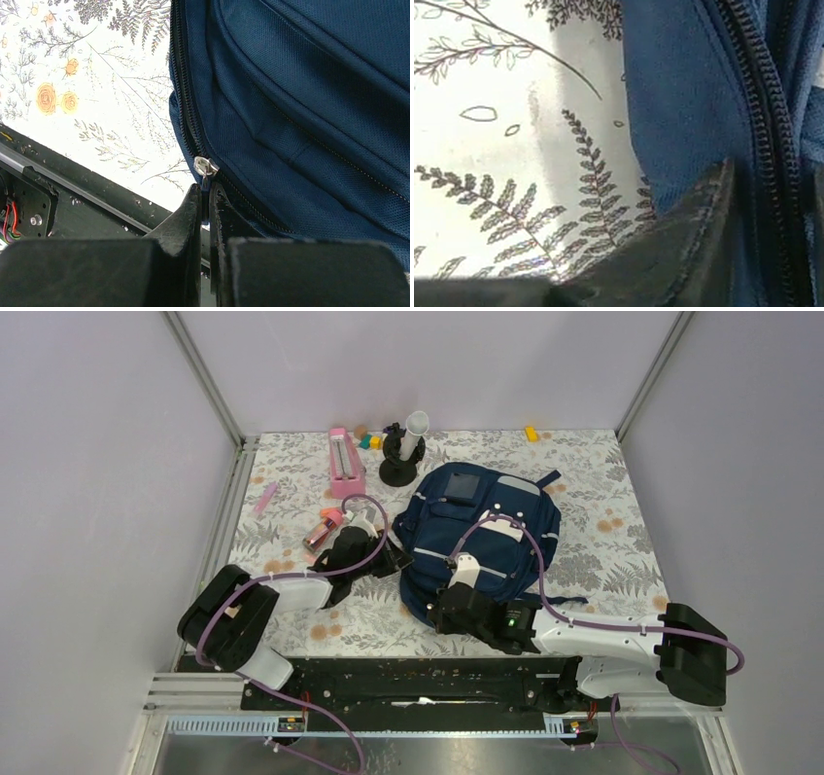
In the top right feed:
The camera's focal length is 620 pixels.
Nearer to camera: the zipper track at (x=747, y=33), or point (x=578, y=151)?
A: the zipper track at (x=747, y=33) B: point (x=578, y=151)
A: the zipper track at (x=747, y=33)
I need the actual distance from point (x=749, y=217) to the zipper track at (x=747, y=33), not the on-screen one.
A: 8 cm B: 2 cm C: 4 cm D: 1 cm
C: 4 cm
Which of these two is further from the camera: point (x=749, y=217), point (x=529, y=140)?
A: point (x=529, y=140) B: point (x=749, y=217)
A: point (x=529, y=140)
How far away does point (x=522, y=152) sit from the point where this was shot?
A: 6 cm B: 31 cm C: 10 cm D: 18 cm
D: 18 cm
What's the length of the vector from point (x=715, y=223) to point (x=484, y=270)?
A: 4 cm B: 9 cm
B: 9 cm
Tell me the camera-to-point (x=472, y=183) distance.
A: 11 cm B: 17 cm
B: 17 cm
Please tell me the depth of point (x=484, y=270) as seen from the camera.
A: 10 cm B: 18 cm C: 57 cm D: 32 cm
B: 18 cm
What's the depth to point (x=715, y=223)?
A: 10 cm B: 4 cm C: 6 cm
A: 10 cm
